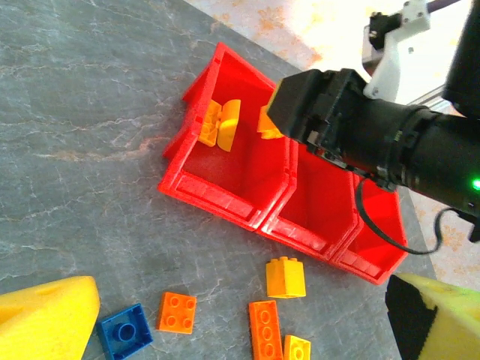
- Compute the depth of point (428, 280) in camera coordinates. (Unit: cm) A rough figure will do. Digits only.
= 8
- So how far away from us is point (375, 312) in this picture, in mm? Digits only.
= 455
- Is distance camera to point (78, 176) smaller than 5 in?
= No
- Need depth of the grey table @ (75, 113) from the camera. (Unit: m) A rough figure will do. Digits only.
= 0.29
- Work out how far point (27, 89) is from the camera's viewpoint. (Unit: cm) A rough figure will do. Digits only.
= 27
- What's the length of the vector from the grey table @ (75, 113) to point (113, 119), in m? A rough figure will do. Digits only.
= 0.04
